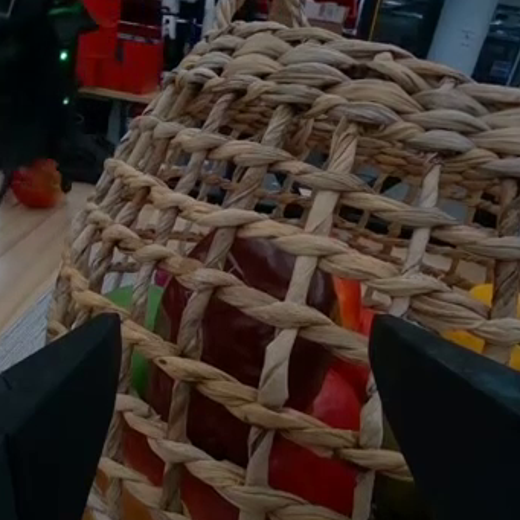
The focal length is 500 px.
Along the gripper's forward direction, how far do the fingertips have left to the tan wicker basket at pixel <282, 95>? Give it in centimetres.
8 centimetres
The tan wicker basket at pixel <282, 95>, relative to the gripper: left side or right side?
right
